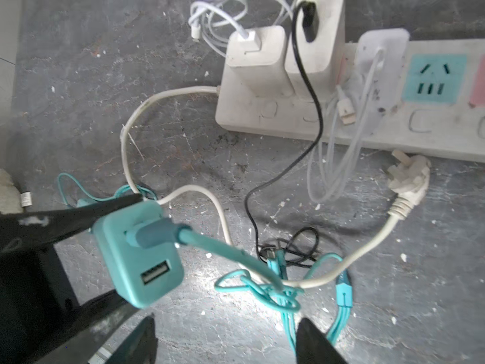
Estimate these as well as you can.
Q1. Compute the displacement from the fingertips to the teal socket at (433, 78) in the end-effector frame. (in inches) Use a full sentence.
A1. I'd say 6.3 in to the right, 3.5 in up and 5.3 in forward.

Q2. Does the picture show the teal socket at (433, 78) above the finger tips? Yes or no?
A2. Yes.

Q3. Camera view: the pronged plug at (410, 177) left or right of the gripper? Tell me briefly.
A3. I'd say right.

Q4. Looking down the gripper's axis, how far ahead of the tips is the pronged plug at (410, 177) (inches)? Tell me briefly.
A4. Looks like 4.8 in.

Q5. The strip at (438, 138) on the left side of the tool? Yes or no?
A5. No.

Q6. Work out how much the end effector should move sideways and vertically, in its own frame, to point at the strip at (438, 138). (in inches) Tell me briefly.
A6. It's 6.4 in to the right and 2.0 in up.

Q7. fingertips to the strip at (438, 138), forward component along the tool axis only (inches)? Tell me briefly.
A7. Roughly 4.5 in.

